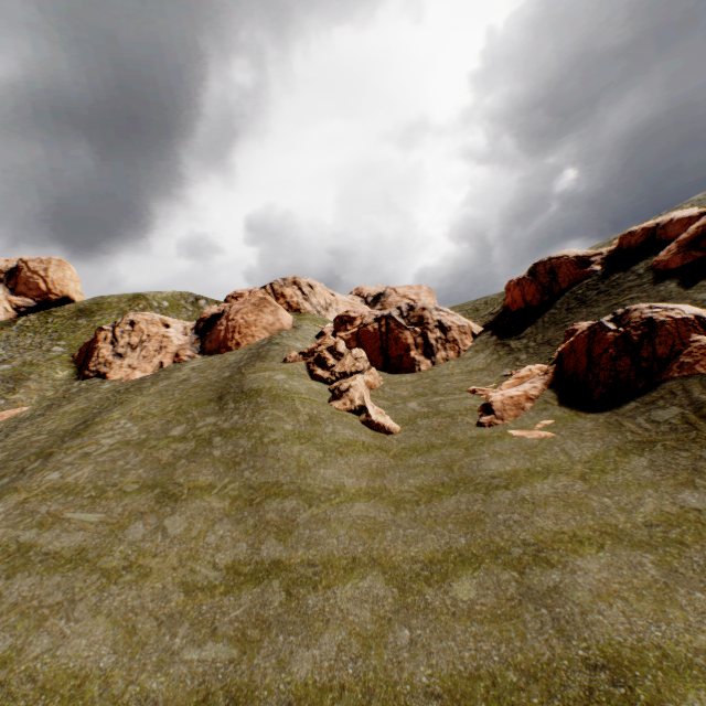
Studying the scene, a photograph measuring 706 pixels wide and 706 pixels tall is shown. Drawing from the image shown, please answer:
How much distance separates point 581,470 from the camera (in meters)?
11.6

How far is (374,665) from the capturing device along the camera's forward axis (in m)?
7.48

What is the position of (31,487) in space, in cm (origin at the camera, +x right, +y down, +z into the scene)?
(-1420, 592, 1559)

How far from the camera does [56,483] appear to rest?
15516 mm

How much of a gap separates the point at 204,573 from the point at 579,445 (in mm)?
13300

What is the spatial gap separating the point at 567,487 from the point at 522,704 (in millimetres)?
6456

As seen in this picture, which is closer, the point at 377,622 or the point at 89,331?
the point at 377,622

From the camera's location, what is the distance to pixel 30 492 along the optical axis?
15094 millimetres

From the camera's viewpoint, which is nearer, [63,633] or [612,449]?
[63,633]

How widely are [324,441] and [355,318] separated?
17175 millimetres

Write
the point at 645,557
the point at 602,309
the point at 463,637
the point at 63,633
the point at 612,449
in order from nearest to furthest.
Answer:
the point at 463,637 < the point at 645,557 < the point at 63,633 < the point at 612,449 < the point at 602,309

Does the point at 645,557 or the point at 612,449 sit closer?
the point at 645,557

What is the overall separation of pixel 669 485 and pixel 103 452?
2274 centimetres

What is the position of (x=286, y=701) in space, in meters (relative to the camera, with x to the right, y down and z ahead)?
(-1.36, 7.10, 7.20)

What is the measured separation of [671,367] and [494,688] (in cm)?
1324

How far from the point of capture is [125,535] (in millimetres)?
12156

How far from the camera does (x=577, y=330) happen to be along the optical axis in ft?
61.0

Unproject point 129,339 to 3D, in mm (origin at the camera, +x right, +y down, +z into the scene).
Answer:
(-23315, -1439, 36844)

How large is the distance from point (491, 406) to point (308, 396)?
31.8 feet

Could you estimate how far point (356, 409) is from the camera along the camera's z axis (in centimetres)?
1938

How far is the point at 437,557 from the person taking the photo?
9.77 meters

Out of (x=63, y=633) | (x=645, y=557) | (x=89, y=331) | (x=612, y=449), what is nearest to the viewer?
(x=645, y=557)

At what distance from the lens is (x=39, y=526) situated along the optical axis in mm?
13008
